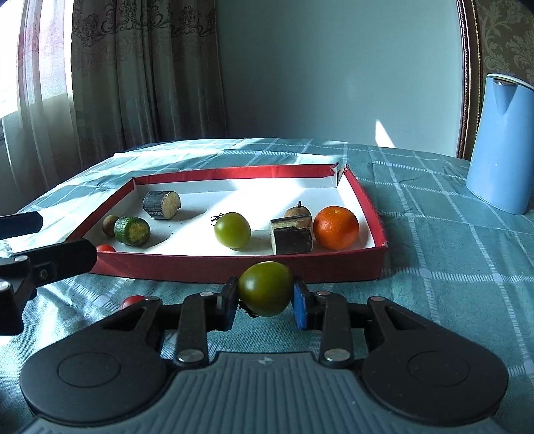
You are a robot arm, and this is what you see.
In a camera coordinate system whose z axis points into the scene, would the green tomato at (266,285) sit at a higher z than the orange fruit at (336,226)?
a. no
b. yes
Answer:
a
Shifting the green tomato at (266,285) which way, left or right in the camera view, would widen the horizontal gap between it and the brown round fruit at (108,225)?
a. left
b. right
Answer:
b
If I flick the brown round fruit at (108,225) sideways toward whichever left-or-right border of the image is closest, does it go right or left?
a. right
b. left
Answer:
b
